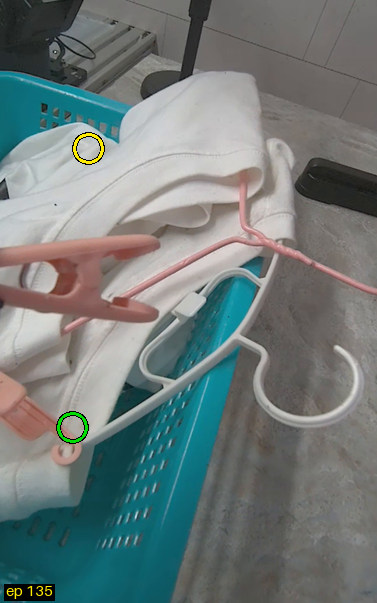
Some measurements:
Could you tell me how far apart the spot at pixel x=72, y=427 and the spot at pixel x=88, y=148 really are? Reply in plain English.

roughly 9.0 inches

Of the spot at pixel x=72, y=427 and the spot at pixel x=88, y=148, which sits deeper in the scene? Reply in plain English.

The farther one is the spot at pixel x=88, y=148.

